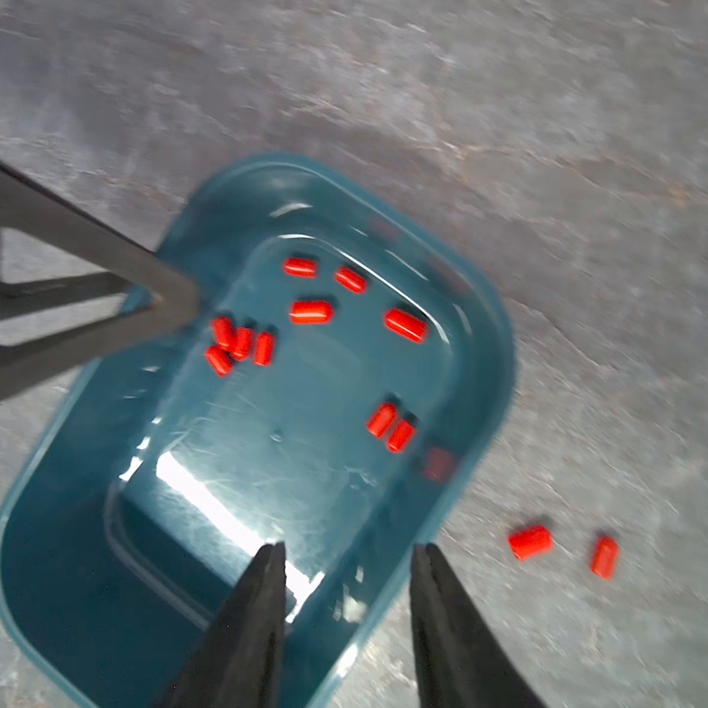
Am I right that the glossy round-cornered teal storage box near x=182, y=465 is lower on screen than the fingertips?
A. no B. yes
A
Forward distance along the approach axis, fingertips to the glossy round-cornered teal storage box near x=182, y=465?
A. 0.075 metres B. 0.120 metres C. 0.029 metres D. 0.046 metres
B
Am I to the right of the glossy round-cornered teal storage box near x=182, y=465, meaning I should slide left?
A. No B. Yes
B
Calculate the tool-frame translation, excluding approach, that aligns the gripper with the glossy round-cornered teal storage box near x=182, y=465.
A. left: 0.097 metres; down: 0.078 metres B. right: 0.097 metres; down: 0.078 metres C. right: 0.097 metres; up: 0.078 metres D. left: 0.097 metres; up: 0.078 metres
A
